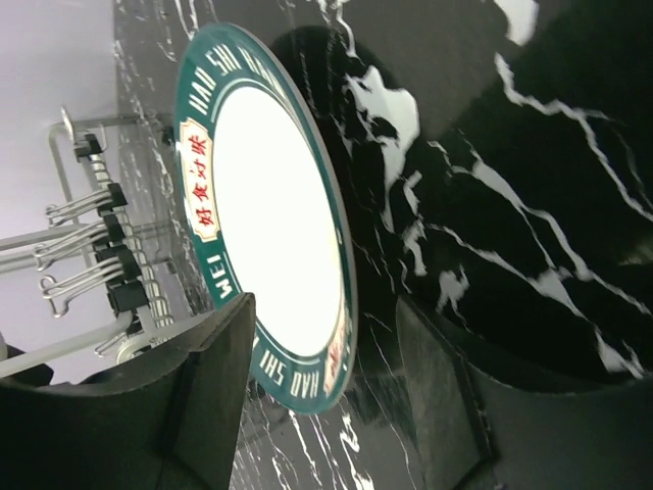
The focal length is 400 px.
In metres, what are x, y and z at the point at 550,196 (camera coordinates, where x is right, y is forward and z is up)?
(0.053, 0.096, 0.013)

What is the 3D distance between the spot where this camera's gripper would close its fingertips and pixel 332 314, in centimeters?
4.1

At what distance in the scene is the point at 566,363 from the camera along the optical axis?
0.104 metres

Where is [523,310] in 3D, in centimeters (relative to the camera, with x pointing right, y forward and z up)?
(5.4, 11.1, -1.7)

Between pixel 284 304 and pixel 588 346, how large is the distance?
0.162 metres

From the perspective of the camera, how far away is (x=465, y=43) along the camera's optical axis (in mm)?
104

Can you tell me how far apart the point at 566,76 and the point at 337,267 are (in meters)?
0.112

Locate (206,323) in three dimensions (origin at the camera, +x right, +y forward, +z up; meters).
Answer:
(-0.035, 0.111, -0.021)

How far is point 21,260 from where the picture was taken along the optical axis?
848 mm

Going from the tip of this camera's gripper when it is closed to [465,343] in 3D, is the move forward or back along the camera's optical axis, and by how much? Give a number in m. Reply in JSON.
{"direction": "back", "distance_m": 0.056}

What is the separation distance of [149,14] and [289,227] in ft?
0.845

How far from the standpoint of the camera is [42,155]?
603 millimetres

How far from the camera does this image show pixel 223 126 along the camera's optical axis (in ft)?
0.758

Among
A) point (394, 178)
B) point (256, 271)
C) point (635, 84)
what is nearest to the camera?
point (635, 84)

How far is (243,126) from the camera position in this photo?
0.700 feet

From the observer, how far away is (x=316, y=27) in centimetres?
15.3

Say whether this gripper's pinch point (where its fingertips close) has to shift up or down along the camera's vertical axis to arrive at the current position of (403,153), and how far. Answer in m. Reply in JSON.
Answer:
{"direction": "up", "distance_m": 0.051}

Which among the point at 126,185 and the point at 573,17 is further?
the point at 126,185

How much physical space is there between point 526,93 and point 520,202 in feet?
0.087

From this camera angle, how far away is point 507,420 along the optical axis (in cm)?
5.8

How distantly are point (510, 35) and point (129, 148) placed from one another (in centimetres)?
60.3

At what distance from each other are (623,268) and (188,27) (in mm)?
283

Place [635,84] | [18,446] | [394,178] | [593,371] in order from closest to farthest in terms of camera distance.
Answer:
[18,446]
[635,84]
[593,371]
[394,178]

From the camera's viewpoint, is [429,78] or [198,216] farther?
[198,216]

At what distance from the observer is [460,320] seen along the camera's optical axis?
0.430 ft

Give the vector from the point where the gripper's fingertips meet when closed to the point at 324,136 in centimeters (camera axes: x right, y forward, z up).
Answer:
(-0.1, 1.8, 6.7)

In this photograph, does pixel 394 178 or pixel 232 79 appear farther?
pixel 232 79
